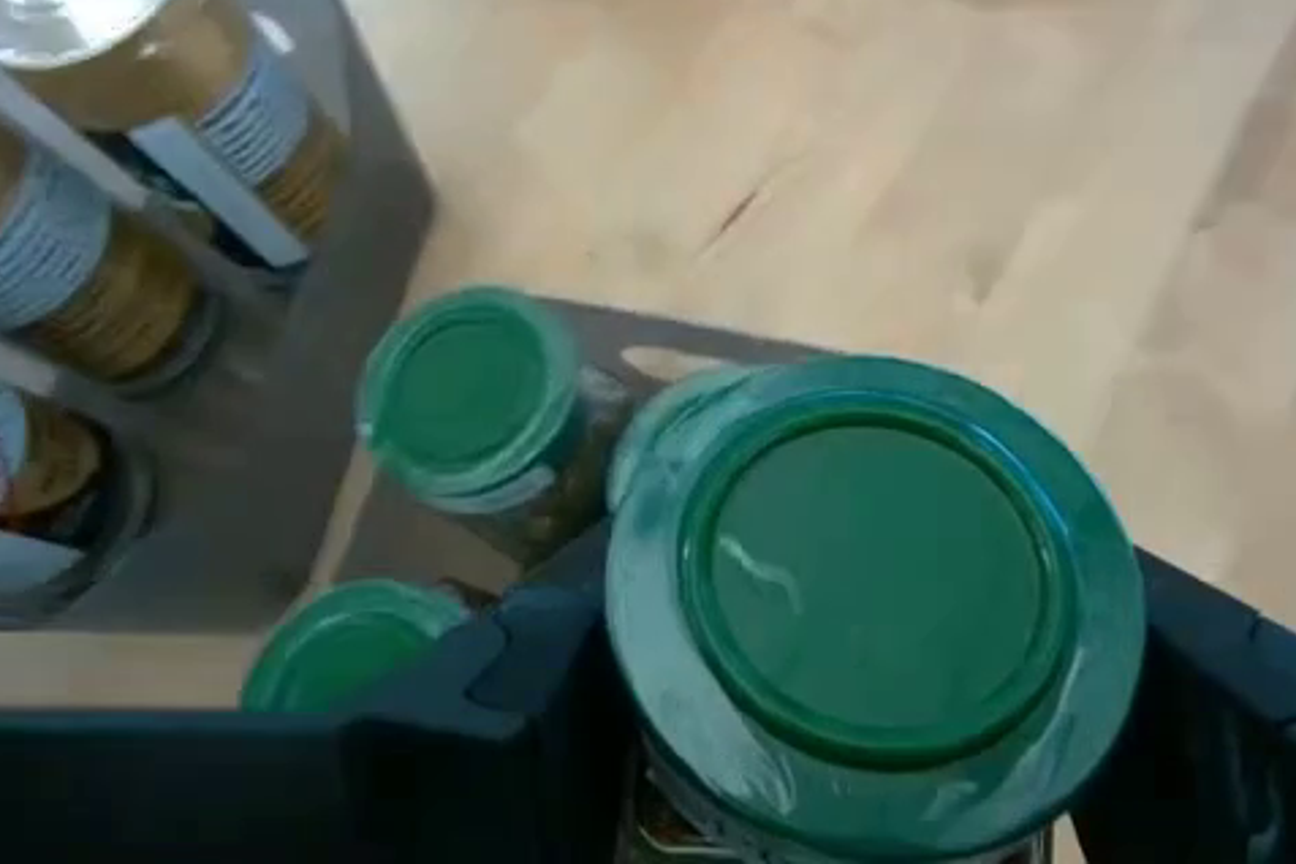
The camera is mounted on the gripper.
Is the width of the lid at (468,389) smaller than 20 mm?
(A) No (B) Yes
(A)
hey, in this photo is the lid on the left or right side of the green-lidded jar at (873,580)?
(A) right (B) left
(B)
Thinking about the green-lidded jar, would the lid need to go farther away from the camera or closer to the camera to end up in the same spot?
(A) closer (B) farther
(A)
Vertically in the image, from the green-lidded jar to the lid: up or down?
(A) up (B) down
(A)
